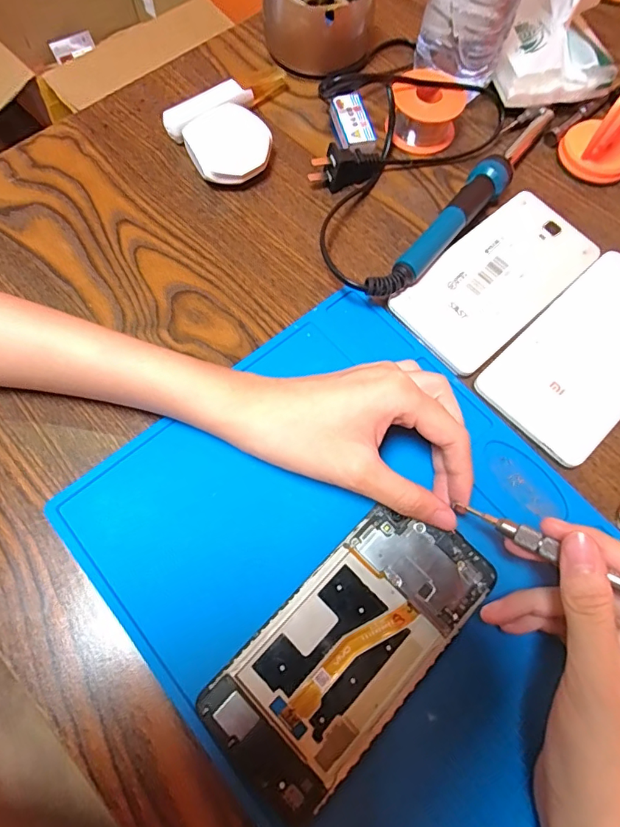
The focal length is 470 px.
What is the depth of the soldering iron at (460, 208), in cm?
32.9
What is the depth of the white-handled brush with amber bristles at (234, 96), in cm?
35.7
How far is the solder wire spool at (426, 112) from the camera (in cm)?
35.6
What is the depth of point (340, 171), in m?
0.33
